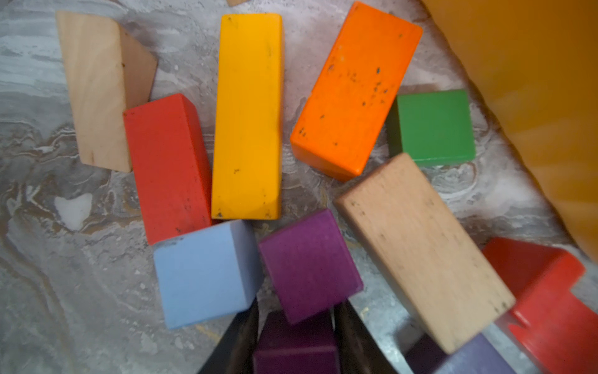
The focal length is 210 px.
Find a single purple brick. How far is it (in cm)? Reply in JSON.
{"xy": [295, 355], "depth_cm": 6.9}
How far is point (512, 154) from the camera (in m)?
0.101
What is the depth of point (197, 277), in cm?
7.5
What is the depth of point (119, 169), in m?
0.109
